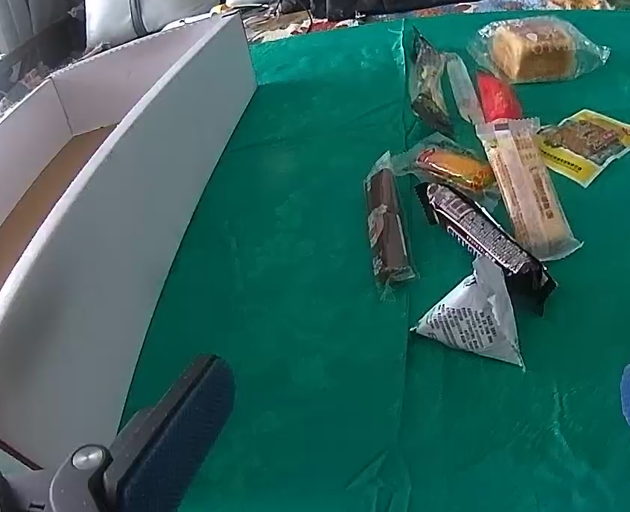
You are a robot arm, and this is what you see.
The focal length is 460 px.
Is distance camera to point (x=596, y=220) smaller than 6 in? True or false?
False
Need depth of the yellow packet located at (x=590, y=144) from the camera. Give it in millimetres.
Approximately 297 mm
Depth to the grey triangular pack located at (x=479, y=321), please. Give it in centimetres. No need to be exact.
Approximately 20 cm
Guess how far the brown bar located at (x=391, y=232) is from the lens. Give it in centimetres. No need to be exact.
Approximately 27 cm
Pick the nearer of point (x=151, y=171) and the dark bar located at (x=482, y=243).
The dark bar located at (x=482, y=243)
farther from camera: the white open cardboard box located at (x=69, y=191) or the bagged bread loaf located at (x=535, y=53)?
The bagged bread loaf
